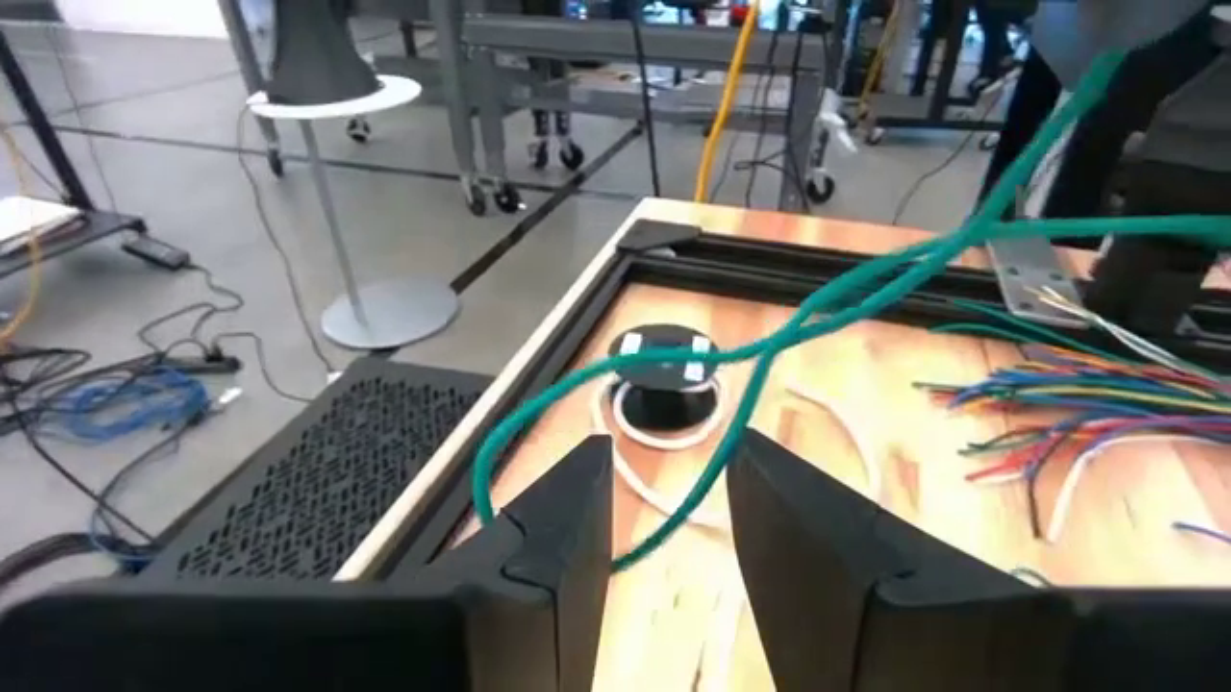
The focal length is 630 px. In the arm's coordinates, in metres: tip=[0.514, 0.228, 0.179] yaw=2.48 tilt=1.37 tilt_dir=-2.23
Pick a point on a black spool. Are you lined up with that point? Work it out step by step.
Black spool: pixel (668, 404)
Going straight down, the gripper lands: below the picture
Offset right in the picture ~ 0.014 m
Offset up in the picture ~ 0.229 m
Picture right, in the arm's axes = (cos(yaw), sin(yaw)) = (cos(2.48), sin(2.48)) = (-0.789, 0.614)
Picture up, in the arm's axes = (-sin(yaw), cos(yaw)) = (-0.614, -0.789)
Move = offset right * picture right + offset up * picture up = 0.014 * (-0.789, 0.614) + 0.229 * (-0.614, -0.789) = (-0.152, -0.172) m
Goal = tip + move = (0.514, 0.228) + (-0.152, -0.172) = (0.362, 0.056) m
Length of the move = sqrt((-0.152)**2 + (-0.172)**2) = 0.230 m
Lined up (within 0.02 m)? 0.230 >= 0.02, so no
